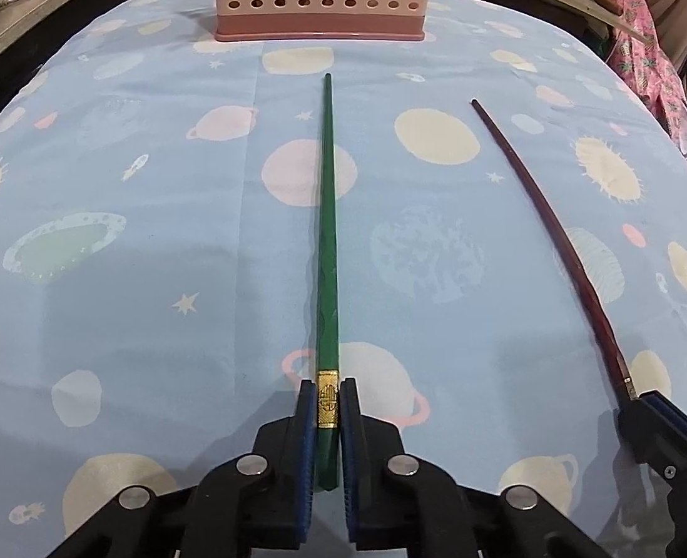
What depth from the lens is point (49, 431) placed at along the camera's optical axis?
0.108 m

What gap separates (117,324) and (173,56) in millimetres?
234

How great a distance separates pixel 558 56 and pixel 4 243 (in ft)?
1.726

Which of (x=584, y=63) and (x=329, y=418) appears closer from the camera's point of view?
(x=329, y=418)

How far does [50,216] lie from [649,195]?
391mm

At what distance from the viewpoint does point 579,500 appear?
0.367 feet

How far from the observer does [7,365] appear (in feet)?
0.384

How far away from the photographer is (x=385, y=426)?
0.094 meters

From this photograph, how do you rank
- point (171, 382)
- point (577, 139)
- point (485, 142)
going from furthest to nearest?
point (577, 139) → point (485, 142) → point (171, 382)

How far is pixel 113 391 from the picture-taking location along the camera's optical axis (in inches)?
4.76

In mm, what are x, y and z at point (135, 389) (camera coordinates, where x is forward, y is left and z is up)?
(122, 76, -40)

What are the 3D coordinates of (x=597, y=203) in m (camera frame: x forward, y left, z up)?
(0.200, -0.159, 0.048)

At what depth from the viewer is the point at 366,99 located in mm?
224

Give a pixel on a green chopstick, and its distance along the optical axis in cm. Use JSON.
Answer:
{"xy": [328, 234], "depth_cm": 16.3}

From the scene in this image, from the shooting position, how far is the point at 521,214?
0.607 ft

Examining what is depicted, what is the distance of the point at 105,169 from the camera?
0.585 ft

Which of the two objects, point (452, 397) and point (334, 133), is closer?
point (452, 397)

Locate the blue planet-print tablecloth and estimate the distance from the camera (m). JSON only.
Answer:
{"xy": [126, 322], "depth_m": 0.136}

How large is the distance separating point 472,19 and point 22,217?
1.548 feet
